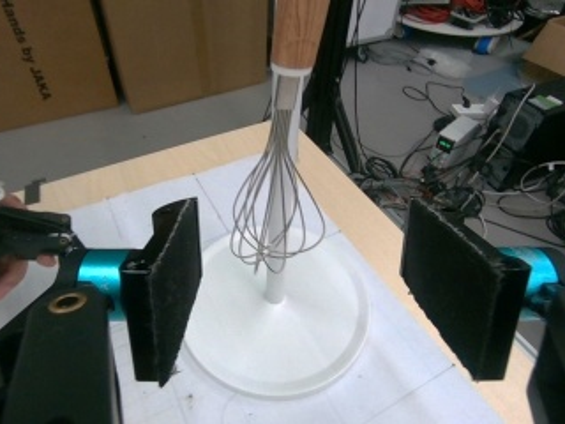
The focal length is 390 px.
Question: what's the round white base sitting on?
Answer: white sheet on the table

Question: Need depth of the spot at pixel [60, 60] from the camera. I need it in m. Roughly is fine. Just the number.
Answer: 1.6

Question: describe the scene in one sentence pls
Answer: A whisk with a wooden handle hangs on a white stand with a round base on a table, between two black gripper jaws, with cardboard boxes and tangled cables in the background.

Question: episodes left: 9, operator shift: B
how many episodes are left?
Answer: 9 episodes

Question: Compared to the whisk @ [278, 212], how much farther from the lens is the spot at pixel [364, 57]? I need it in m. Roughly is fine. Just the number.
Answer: 2.1

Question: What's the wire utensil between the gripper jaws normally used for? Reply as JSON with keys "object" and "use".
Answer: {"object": "whisk", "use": "beating or mixing food such as eggs, cream or batter"}

